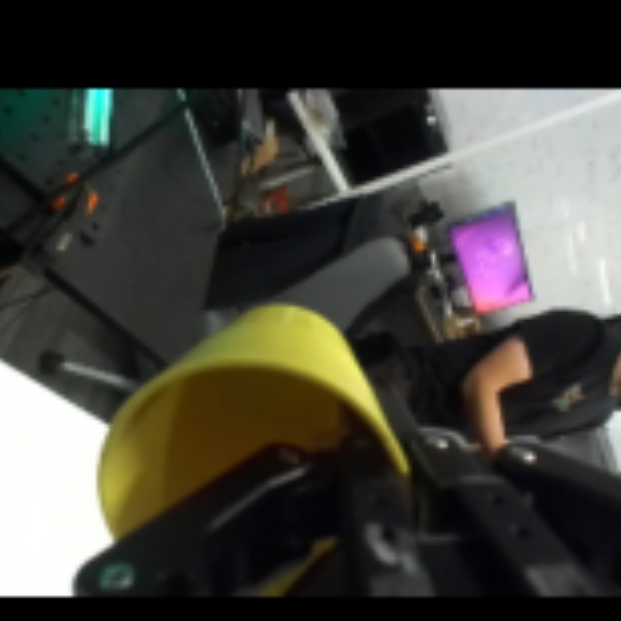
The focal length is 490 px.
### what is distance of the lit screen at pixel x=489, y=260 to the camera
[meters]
roughly 2.966 m

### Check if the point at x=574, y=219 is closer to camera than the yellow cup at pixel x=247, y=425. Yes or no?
no

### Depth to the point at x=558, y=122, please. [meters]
roughly 2.718 m

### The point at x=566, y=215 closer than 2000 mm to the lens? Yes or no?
no

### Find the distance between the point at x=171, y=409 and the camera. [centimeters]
roughly 15.2 cm

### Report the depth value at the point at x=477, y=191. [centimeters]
roughly 295.5 cm

